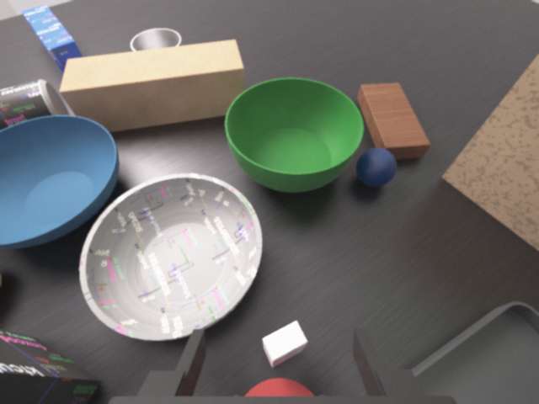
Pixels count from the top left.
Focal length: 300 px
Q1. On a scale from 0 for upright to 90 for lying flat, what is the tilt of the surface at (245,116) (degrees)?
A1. 17 deg

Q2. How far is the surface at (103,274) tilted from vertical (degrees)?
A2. 38 deg

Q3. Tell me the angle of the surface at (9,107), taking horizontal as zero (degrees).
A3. 35 deg

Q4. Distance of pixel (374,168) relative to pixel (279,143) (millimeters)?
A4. 120 millimeters

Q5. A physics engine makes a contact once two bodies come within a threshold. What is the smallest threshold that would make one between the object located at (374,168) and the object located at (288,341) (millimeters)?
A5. 174 millimeters

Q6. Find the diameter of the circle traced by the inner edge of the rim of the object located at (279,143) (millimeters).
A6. 140 millimeters

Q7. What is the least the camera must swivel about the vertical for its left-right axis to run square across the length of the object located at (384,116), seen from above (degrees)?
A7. 5 deg

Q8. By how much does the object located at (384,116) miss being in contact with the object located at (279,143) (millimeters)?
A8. 44 millimeters

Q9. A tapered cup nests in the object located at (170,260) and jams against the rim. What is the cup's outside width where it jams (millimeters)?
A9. 148 millimeters

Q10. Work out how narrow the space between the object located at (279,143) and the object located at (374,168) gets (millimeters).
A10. 11 millimeters

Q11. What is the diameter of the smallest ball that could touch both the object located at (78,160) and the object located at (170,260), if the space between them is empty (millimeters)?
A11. 10 millimeters

